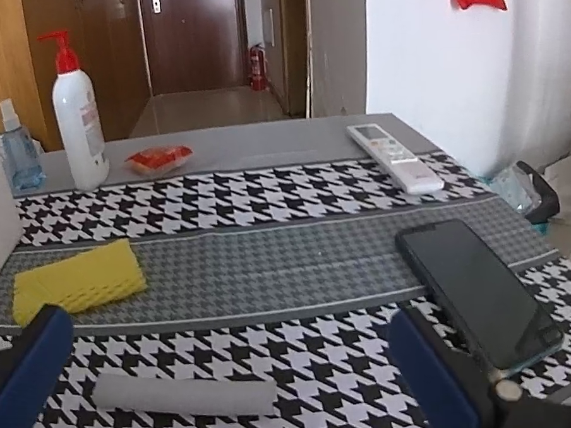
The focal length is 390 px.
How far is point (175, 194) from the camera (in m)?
0.432
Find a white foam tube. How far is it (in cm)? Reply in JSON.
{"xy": [230, 399], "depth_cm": 19.5}
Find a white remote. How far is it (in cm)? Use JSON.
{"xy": [417, 180], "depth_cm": 37.3}
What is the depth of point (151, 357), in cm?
23.7
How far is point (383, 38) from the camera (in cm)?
123.4
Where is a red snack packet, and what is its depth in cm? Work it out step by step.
Position in the image: (153, 163)
Edges: (133, 170), (189, 148)
Size in pixels = √((189 - 133)² + (170 - 148)²) = 60 px
True size ≈ 7.6 cm
Distance = focal length × true size / size in pixels = 390 × 7.6 / 60 = 49.4 cm
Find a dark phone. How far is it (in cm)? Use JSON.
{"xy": [511, 331], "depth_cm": 19.7}
